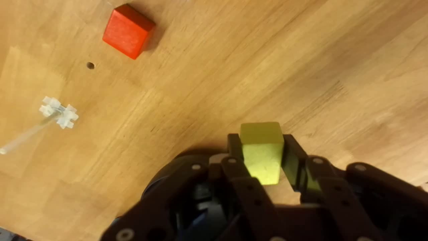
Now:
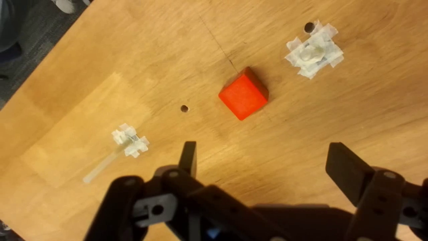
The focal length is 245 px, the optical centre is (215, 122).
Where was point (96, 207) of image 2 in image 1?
[62, 186]
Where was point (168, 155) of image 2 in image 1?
[98, 117]
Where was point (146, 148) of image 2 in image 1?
[76, 116]
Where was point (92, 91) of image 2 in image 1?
[1, 72]
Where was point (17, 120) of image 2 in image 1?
out of view
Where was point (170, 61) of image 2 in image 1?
[55, 19]
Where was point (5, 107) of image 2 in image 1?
out of view
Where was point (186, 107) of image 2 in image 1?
[91, 64]
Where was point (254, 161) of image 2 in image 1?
[175, 100]
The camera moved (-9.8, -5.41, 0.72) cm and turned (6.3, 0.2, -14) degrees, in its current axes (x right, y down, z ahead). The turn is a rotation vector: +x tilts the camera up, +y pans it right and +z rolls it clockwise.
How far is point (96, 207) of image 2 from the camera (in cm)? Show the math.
Match in image 1: (62, 186)
Lens distortion: small
Without the rotation = (62, 186) rotated by (-6.3, -0.2, 14) degrees = (42, 175)
Shift in x = 42 - 96 = -54 px
Pixels from centre = 42 - 215 = -173 px
Depth = (focal length · move right - pixels from centre · move ahead) / shift = (245 · (-9.8) - (-173) · 0.72) / (-54) = (-2401 - (-124.56)) / (-54) = -2276.44 / (-54) = 42.2 cm
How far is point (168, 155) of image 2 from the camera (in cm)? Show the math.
Match in image 1: (98, 117)
Lens distortion: small
Without the rotation = (98, 117) rotated by (-6.3, -0.2, 14) degrees = (99, 115)
Shift in x = 99 - 168 = -69 px
Pixels from centre = 99 - 215 = -116 px
Depth = (focal length · move right - pixels from centre · move ahead) / shift = (245 · (-9.8) - (-116) · 0.72) / (-69) = (-2401 - (-83.52)) / (-69) = -2317.48 / (-69) = 33.6 cm
